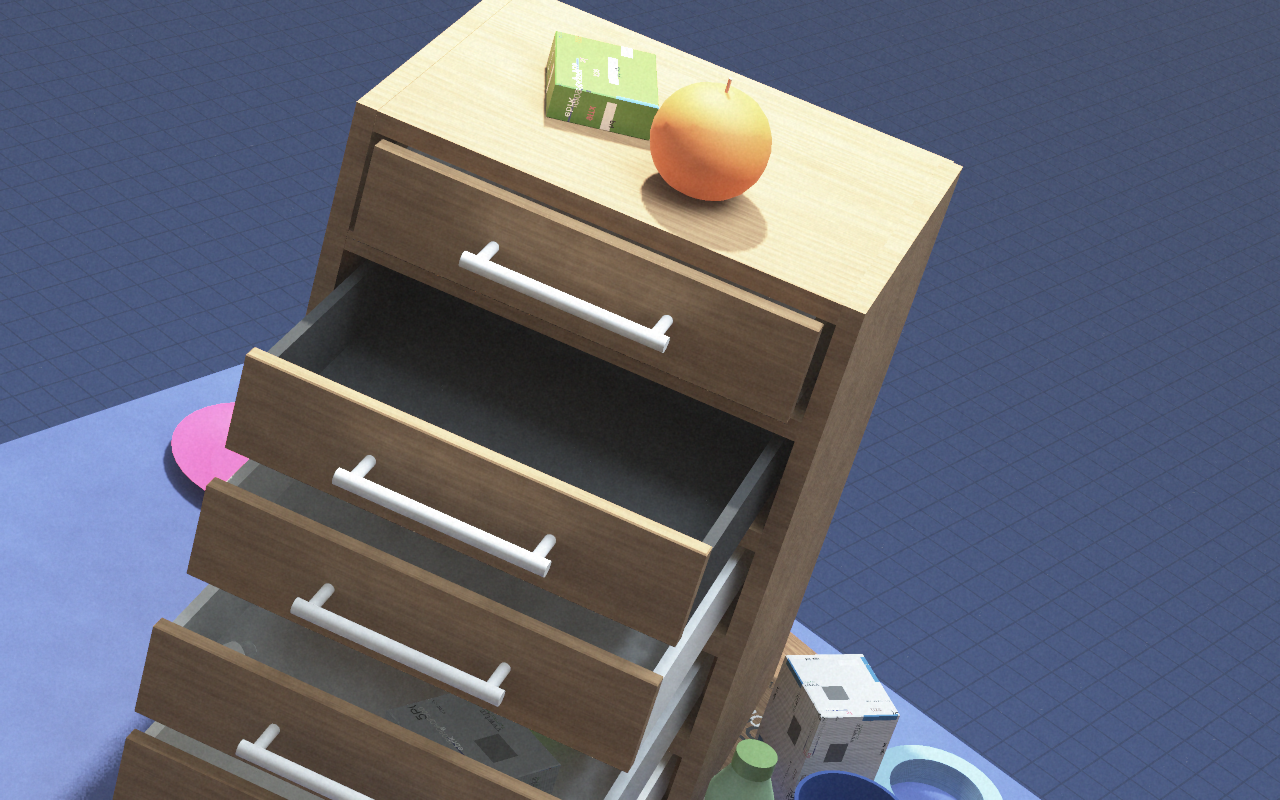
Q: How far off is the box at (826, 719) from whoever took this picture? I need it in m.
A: Close to 2.02 m.
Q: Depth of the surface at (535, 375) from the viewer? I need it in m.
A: Close to 1.97 m.
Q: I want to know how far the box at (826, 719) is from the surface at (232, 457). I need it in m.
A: They're about 0.58 m apart.
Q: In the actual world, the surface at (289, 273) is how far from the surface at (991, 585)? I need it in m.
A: Around 1.16 m, point to point.
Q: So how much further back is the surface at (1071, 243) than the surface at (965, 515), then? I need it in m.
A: About 0.88 m.
